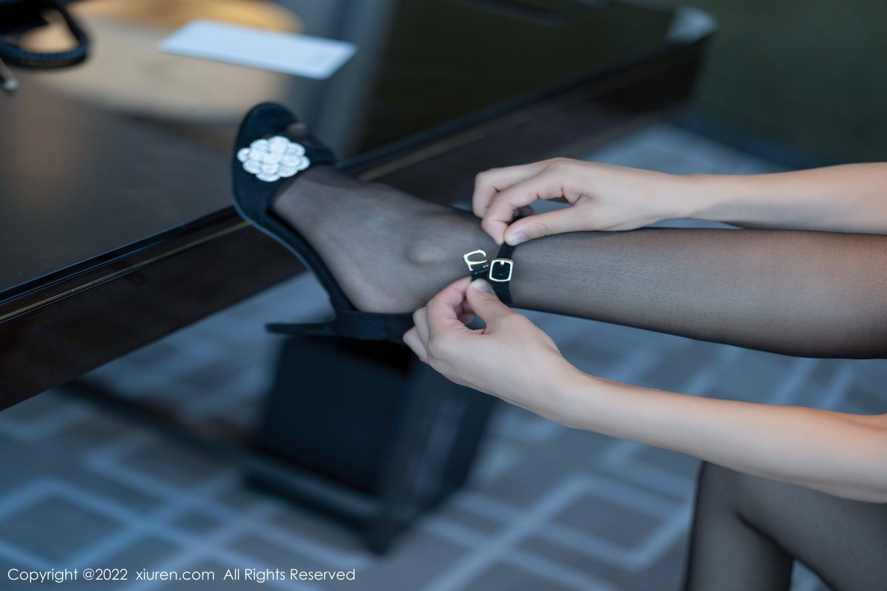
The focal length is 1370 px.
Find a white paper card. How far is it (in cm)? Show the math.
Position in the image: (260, 49)
Edge pixels: (160, 41), (349, 57)
Span in the image = √((349 − 160)² + (57 − 41)²) = 190 px
Real span ≈ 16.3 cm
Distance = focal length × real span / span in the image = 1370 × 16.3 / 190 = 117.5 cm
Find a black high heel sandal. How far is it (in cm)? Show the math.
Position in the image: (257, 199)
Edge pixels: (247, 114), (360, 338)
Span in the image = √((360 − 247)² + (338 − 114)²) = 251 px
Real span ≈ 17.5 cm
Distance = focal length × real span / span in the image = 1370 × 17.5 / 251 = 95.5 cm
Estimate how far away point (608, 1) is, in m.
1.484
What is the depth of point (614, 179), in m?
0.901
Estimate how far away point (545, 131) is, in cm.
117.3
